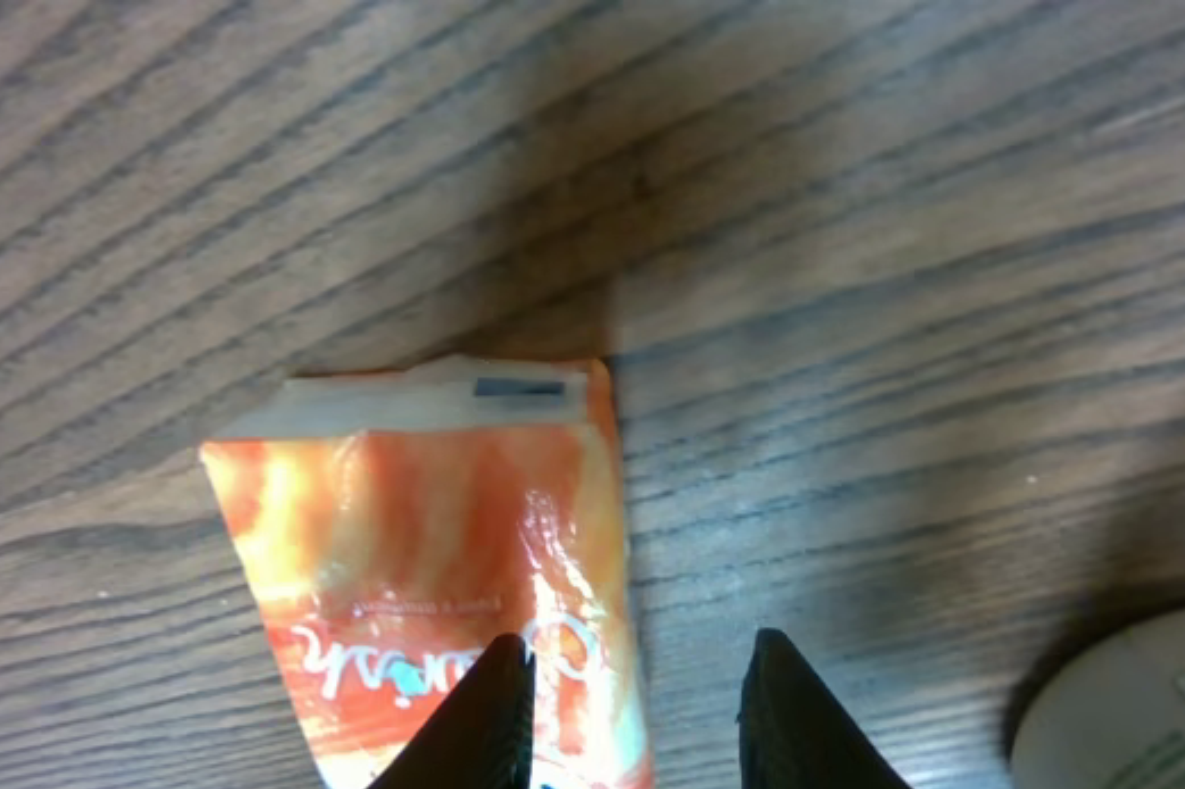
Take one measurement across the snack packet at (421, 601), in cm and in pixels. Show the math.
True size ≈ 4.8 cm
Endpoints: (264, 618), (626, 580)
Size in the image = √((626 - 264)² + (618 - 580)²) = 364 px
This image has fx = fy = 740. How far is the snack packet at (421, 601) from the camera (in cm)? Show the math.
Distance from the camera = focal length × true size / size in the image = 740 × 4.8 / 364 = 9.8 cm
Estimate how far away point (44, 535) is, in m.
0.132
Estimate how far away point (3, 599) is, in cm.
13.9
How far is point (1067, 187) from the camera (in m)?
0.094
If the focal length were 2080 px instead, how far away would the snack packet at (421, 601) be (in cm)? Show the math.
Distance from the camera = focal length × true size / size in the image = 2080 × 4.8 / 364 = 27.4 cm
